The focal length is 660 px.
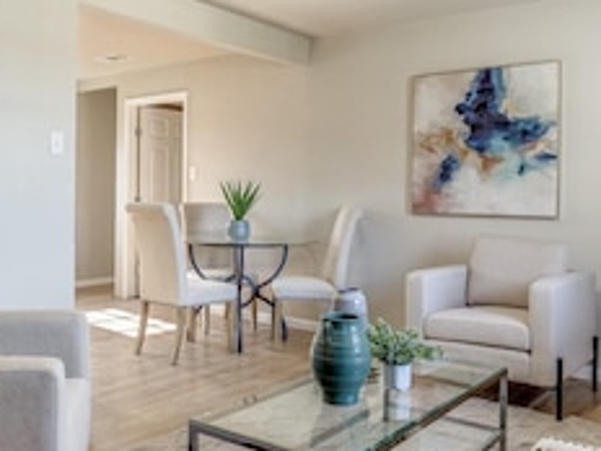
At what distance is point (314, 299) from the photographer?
4446mm

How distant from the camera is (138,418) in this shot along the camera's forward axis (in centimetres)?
302

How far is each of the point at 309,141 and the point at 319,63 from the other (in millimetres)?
598

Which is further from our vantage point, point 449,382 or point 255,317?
point 255,317

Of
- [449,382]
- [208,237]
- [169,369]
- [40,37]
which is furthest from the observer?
[208,237]

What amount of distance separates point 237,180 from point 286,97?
2.72ft

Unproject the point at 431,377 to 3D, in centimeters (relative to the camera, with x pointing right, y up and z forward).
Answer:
(50, -58, 267)

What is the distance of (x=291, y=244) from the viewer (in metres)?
4.77

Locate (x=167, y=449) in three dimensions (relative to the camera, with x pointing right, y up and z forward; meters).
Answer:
(-0.55, -0.89, 2.65)

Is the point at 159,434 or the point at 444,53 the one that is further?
the point at 444,53

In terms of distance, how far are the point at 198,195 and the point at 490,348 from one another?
3.20 metres

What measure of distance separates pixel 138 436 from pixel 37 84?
174 cm

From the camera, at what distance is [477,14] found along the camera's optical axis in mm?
4308

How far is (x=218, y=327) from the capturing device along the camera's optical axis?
5.17m

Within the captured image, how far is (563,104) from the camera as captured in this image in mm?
4027

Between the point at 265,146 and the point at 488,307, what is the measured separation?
2.34 meters

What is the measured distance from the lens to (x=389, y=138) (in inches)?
186

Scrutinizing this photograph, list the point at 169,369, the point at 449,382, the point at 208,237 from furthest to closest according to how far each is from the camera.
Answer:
the point at 208,237
the point at 169,369
the point at 449,382

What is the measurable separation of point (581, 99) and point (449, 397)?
2.40 metres

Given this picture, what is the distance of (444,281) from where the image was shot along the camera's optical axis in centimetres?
375

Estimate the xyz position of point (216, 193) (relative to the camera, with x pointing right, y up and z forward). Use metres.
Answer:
(-0.76, 0.30, 5.67)

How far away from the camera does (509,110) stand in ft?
13.7
